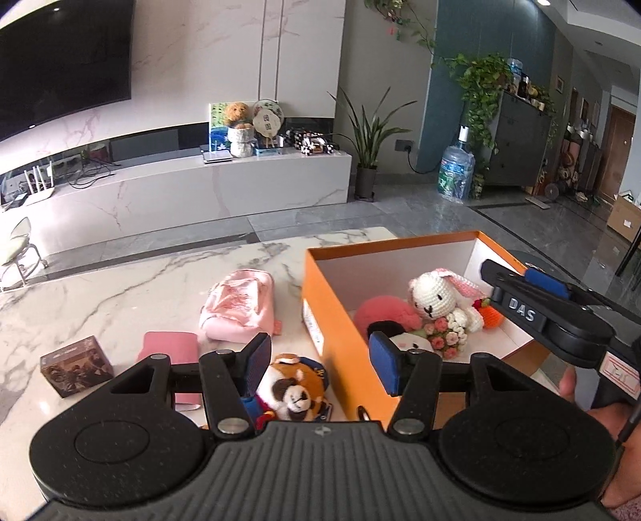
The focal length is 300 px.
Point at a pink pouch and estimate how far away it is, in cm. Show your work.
Position in the image: (240, 304)
Edges: (200, 314), (274, 301)
Span in pixels = √((274 - 200)² + (314 - 301)²) = 75 px
Real span ≈ 9.8 cm
Distance from the camera = focal length × real span / span in pixels = 300 × 9.8 / 75 = 39.2 cm
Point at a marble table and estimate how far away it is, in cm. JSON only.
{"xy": [119, 289], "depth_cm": 42.5}
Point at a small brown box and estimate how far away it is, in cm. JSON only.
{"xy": [76, 365], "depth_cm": 24.4}
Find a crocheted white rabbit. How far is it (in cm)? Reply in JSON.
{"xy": [434, 294], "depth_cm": 33.9}
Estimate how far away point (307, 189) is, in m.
1.669
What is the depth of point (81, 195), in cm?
109.7
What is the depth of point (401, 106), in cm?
176.3
